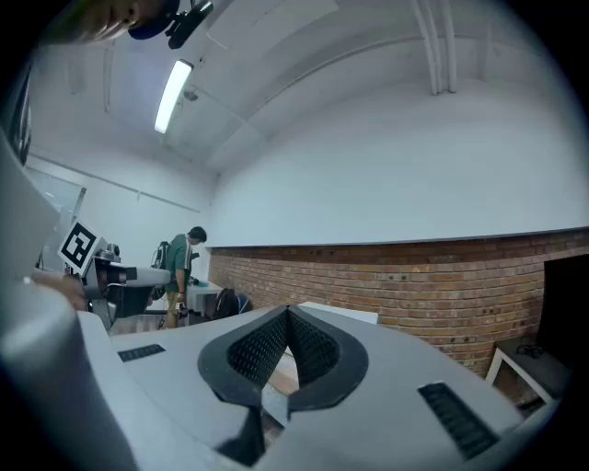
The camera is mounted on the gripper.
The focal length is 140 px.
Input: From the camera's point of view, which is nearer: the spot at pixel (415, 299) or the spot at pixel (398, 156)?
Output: the spot at pixel (415, 299)
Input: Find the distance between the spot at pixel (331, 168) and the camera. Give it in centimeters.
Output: 117.4 cm
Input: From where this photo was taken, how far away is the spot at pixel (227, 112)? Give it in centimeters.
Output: 153.5 cm
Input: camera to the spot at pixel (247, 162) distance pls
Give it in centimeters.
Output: 228.0 cm
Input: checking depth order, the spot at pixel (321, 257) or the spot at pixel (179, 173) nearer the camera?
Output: the spot at pixel (321, 257)
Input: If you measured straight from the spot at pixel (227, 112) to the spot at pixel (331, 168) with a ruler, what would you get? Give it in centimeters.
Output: 179.9 cm
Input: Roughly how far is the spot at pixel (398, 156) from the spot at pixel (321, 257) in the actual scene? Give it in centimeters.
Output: 103.4 cm
